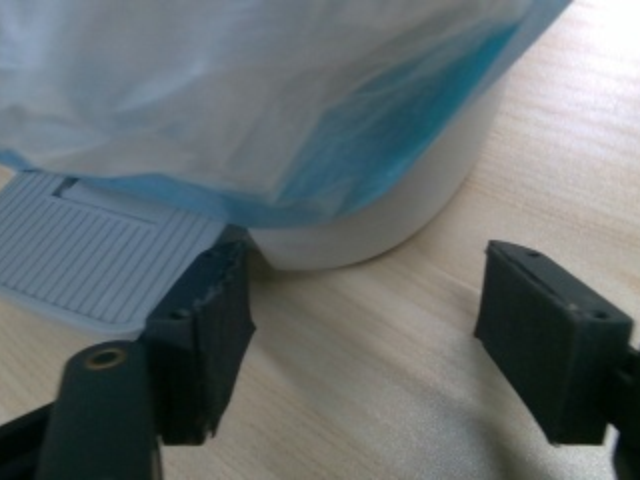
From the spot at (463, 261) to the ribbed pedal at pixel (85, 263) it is 98 mm.
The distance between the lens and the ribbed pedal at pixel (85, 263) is 107 mm.
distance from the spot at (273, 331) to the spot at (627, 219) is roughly 103 mm
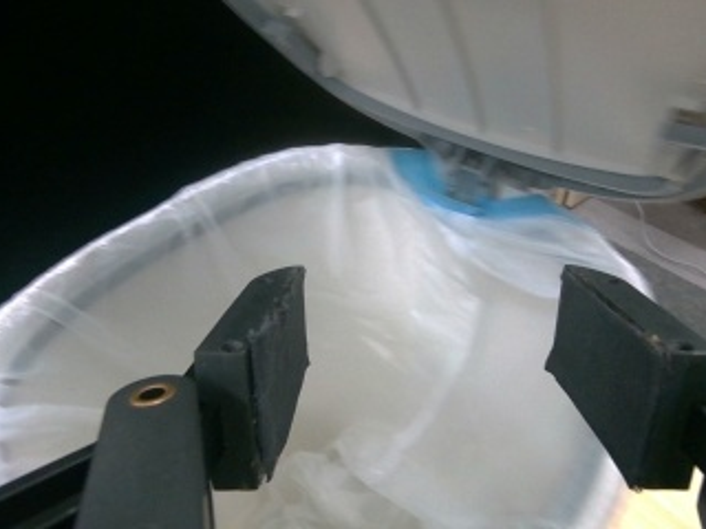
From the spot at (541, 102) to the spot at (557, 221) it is 55 mm.
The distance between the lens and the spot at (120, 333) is 207 mm.
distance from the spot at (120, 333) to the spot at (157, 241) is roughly 42 mm
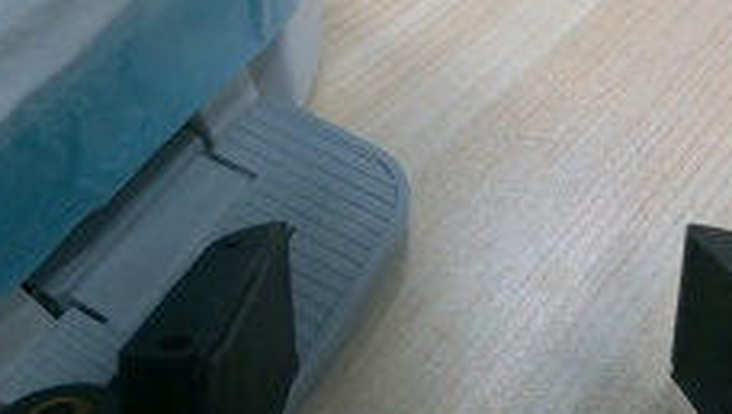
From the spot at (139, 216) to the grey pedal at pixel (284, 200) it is 25 mm.
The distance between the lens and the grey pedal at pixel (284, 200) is 132 mm.
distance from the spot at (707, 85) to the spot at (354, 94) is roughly 81 mm
